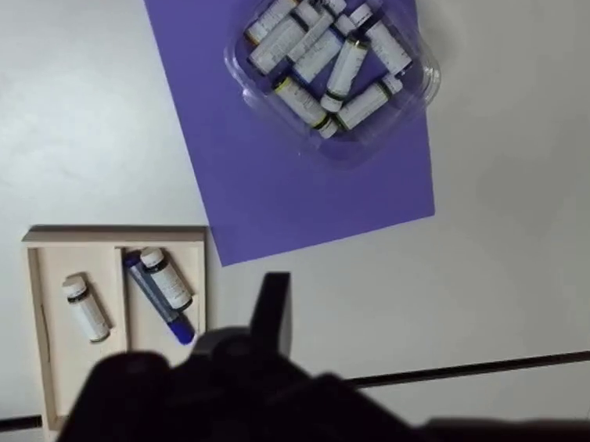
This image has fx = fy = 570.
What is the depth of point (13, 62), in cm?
52.9
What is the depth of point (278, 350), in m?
0.122
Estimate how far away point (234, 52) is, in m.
0.560
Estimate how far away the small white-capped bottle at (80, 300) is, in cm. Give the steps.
True size ≈ 8.0 cm
Endpoints: (68, 276), (101, 340)
Size in the image = √((101 - 68)² + (340 - 276)²) = 72 px
Distance from the camera = focal length · true size / size in the image = 570 · 8.0 / 72 = 63.3 cm
